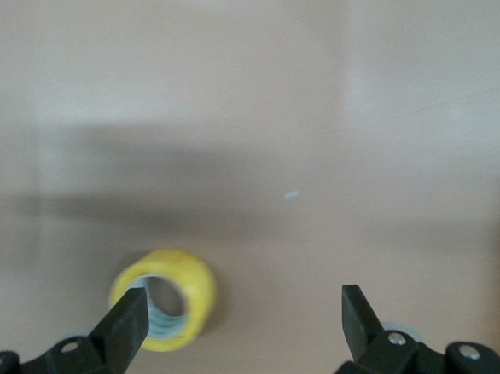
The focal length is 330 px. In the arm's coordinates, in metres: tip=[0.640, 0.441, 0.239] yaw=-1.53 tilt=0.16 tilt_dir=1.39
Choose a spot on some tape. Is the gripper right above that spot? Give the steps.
Tape: at (179, 267)
Where the gripper would land: (288, 203)
Offset right in the picture ≈ -0.108 m
Offset up in the picture ≈ -0.057 m
Picture right, in the arm's axes = (cos(yaw), sin(yaw)) = (cos(-1.53), sin(-1.53)) = (0.041, -0.999)
Picture up, in the arm's axes = (-sin(yaw), cos(yaw)) = (0.999, 0.041)
Move = offset right × picture right + offset up × picture up = -0.108 × (0.041, -0.999) + (-0.057) × (0.999, 0.041) = (-0.061, 0.106) m
Target = tip + move = (0.640, 0.441) + (-0.061, 0.106) = (0.579, 0.547) m
Distance to move = √((-0.061)² + 0.106²) = 0.122 m
Lined up (within 0.02 m)? 0.122 ≥ 0.02, so no
